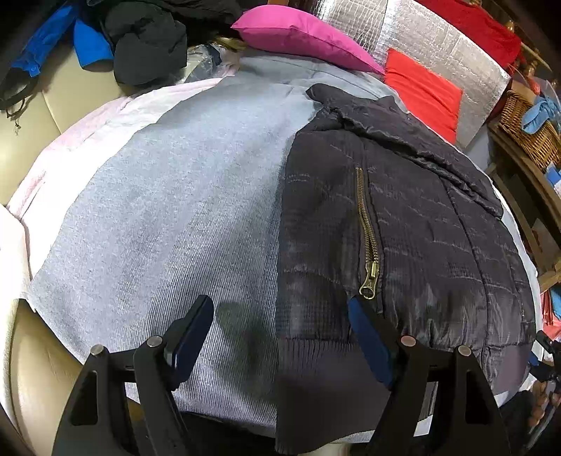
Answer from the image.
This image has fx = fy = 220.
**Question:** Compare the red cushion at pixel (424,91) with the grey cloth at pixel (168,218): which one is closer to the camera?
**Answer:** the grey cloth

**Question:** Which has the lower depth value, the brass pocket zipper at pixel (368,246) or the point at (226,412)?
**Answer:** the point at (226,412)

**Question:** Is it the point at (437,161) or the point at (374,259) that's closer to the camera?
**Answer:** the point at (374,259)

**Question:** In this picture, how far from the camera is the point at (261,323)? No need to be exact.
**Answer:** 114 millimetres

**Question:** Next, the distance between the red cushion at pixel (424,91) and the brass pocket zipper at pixel (368,246). No need to be exact.
**Answer:** 858 millimetres

**Question:** The point at (290,248) closer than 200 millimetres to the lens?
**Answer:** yes

**Question:** The point at (315,222) and the point at (280,322): which of them is farther from the lens?
**Answer:** the point at (315,222)

**Question:** Give the 3D distance separating the point at (261,323) and the point at (374,259). No need to be exact.
**Answer:** 89 millimetres

